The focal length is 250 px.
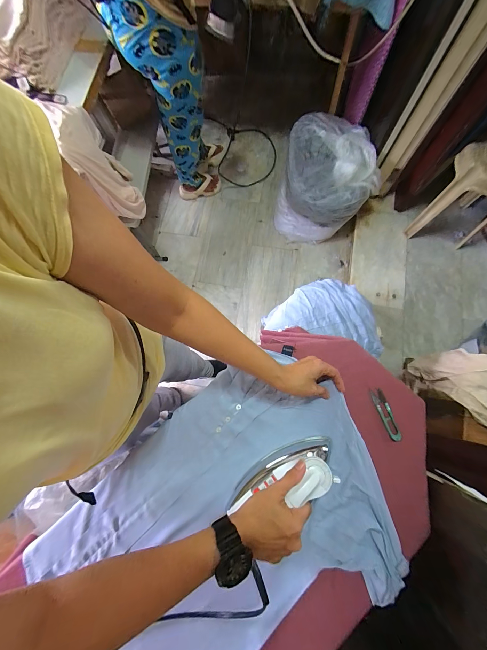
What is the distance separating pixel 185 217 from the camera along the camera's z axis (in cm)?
159.3

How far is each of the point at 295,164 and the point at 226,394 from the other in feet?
3.991

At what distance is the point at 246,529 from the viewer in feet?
1.083

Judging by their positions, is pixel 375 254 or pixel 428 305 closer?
pixel 428 305

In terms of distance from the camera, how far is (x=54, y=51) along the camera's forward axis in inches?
35.86

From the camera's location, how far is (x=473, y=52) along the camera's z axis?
876 mm

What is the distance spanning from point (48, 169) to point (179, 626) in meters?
0.662

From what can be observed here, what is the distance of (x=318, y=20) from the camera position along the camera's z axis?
3.710ft

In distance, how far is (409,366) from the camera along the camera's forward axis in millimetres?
982

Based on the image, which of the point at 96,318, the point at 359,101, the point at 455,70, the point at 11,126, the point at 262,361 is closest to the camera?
the point at 11,126

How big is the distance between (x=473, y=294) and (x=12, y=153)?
1.881 m

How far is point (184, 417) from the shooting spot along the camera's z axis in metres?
0.534

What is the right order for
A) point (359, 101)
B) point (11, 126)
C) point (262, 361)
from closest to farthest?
point (11, 126) < point (262, 361) < point (359, 101)

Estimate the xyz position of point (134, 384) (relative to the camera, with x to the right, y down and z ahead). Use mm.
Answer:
(-175, 95, 399)

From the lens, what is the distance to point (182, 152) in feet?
4.179

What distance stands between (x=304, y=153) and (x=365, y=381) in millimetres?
1167

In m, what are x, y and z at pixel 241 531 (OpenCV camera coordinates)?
(-0.003, 0.271, 0.328)

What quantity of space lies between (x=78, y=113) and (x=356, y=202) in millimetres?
1203

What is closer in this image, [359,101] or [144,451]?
[144,451]

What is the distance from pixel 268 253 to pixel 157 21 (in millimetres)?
1029

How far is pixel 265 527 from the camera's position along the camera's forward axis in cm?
33.4

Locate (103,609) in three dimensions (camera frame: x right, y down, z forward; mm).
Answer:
(-139, 281, 246)

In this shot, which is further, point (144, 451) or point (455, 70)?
point (455, 70)
